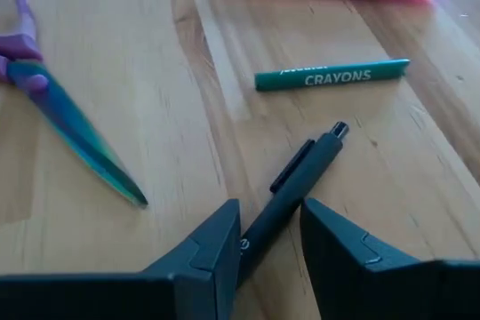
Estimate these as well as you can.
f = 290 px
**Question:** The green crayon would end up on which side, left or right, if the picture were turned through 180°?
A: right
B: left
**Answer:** B

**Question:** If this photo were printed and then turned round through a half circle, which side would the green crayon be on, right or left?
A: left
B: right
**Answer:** A

